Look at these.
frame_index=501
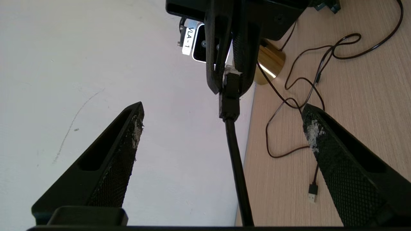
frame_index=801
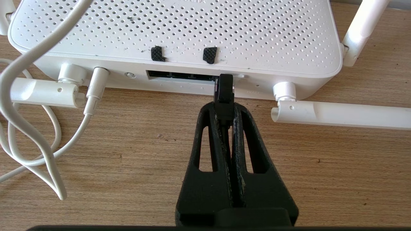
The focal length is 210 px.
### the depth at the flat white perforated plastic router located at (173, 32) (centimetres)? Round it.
12

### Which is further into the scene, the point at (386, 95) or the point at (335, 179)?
point at (386, 95)

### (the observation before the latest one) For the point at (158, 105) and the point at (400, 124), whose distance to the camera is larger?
point at (158, 105)

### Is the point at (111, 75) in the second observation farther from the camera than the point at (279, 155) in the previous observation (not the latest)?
No.

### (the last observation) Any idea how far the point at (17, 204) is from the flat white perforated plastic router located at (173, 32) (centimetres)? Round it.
13

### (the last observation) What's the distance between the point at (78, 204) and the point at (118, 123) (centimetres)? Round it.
5

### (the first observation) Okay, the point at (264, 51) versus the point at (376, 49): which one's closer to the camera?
point at (376, 49)

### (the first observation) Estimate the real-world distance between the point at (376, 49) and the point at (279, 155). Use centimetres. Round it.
26

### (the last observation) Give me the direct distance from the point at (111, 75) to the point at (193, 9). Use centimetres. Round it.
7

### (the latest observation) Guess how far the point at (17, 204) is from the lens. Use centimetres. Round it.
12

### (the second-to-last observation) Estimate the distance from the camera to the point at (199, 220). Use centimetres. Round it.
42

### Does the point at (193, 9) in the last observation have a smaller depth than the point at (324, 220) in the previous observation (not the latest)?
Yes.

